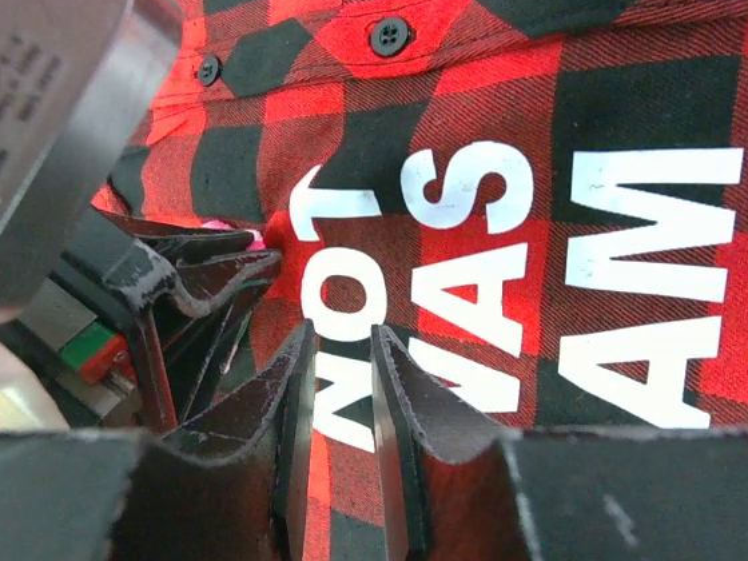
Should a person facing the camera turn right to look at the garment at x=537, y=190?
no
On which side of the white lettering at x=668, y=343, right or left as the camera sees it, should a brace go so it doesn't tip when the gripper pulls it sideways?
left
